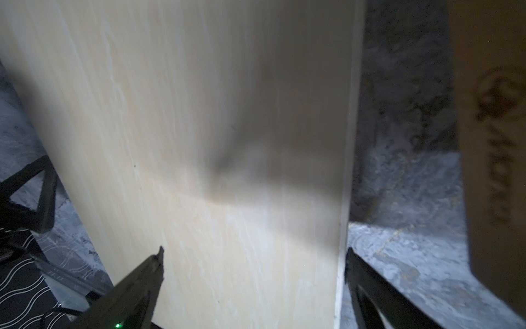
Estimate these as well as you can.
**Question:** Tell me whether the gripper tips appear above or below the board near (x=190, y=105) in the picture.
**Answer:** below

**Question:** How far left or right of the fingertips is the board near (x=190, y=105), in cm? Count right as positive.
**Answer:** -3.5

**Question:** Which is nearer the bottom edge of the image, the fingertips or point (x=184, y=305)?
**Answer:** point (x=184, y=305)

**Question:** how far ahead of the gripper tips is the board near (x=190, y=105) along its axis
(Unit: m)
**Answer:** 0.038

